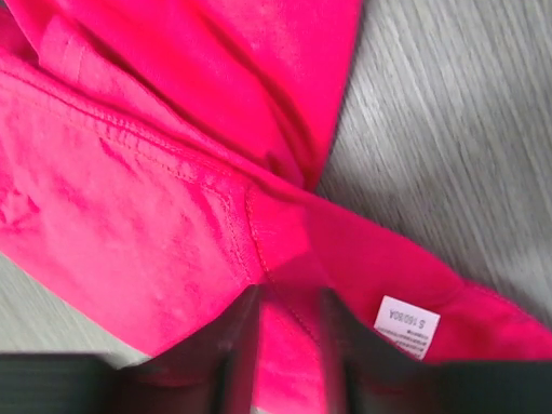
To reach the red cloth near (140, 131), the hand has to go left.
The side-to-side move that centers the gripper on the white label is 4.5 cm to the right.
Along the gripper's pointing direction, the red cloth lies ahead of the fingertips by 4.6 cm.
The z-distance from the camera to the white label is 16.3 cm.
